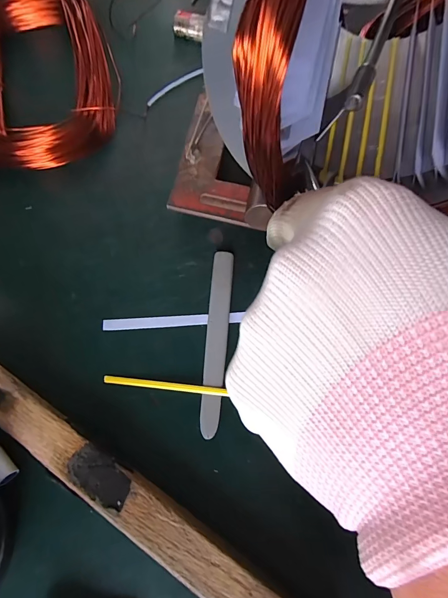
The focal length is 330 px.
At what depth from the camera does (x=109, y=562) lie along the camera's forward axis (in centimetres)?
17.0

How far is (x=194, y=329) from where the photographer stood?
0.752 ft

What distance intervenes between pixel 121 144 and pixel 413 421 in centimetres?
28.6

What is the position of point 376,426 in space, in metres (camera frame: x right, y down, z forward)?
(0.047, 0.040, 0.102)

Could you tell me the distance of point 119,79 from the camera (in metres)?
0.321

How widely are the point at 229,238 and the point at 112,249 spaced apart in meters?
0.088

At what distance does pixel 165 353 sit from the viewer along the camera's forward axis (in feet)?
0.723

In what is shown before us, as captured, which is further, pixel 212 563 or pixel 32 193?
pixel 32 193

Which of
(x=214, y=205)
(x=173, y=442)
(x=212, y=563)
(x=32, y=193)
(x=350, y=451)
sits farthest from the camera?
(x=32, y=193)

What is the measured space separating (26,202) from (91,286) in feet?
0.298

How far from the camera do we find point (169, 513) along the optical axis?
163 mm

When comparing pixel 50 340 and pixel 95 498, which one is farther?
pixel 50 340

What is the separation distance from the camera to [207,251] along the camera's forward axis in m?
0.253

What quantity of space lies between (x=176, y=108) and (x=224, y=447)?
282 millimetres

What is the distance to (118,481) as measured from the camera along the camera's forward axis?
16.6 centimetres

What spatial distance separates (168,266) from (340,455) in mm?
183

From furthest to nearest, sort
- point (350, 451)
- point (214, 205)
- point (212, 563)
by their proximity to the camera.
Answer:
1. point (214, 205)
2. point (212, 563)
3. point (350, 451)

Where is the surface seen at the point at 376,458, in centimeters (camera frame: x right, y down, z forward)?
(4.5, 4.8, 9.7)

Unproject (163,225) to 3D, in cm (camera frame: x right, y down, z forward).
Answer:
(-4.9, -5.5, 26.1)

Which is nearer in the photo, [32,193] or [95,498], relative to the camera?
[95,498]

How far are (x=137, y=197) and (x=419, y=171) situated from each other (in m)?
0.186

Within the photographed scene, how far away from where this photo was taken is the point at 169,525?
0.529ft

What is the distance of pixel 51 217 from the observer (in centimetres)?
25.4
